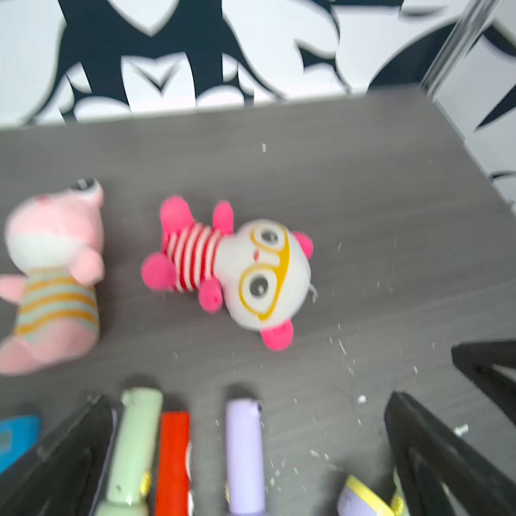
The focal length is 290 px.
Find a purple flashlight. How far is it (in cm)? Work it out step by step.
Position in the image: (243, 418)
Edges: (226, 458), (262, 456)
Apparent size = √((262 - 226)² + (458 - 456)²) = 36 px
Actual size ≈ 3.6 cm
Depth = focal length · actual size / apparent size = 290 · 3.6 / 36 = 29.0 cm
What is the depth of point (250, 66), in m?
0.532
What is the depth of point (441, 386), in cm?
35.5
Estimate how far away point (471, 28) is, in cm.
55.9
